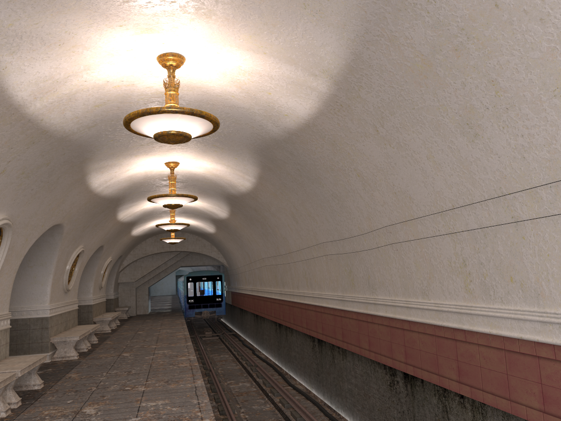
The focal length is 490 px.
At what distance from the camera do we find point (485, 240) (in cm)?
448

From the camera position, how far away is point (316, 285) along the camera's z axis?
32.8 feet

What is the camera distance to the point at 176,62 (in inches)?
205

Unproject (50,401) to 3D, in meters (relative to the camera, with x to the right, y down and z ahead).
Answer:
(-3.27, 2.72, 6.92)

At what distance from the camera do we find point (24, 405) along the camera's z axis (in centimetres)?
674

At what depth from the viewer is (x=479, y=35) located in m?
3.34

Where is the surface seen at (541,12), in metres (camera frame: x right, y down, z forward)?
(1.55, -1.18, 2.90)

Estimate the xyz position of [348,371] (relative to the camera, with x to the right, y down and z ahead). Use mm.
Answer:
(1206, 2853, 8592)

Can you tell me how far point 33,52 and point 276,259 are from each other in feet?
31.0

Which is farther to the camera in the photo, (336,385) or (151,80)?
(336,385)

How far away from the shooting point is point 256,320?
59.2 feet

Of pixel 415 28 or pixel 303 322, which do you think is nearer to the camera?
pixel 415 28

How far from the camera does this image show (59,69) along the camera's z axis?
4.86 m

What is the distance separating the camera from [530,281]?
400 centimetres

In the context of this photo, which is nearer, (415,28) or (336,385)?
(415,28)

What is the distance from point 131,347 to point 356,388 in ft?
21.7

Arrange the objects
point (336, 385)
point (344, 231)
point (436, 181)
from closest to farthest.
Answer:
point (436, 181)
point (344, 231)
point (336, 385)

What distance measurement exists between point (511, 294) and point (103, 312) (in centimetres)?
1768

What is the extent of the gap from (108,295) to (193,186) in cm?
1234

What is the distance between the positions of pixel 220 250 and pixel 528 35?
69.0 ft

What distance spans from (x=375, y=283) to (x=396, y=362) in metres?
1.15

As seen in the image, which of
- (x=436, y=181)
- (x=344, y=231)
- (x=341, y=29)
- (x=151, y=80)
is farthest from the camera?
(x=344, y=231)

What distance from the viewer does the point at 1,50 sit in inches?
161
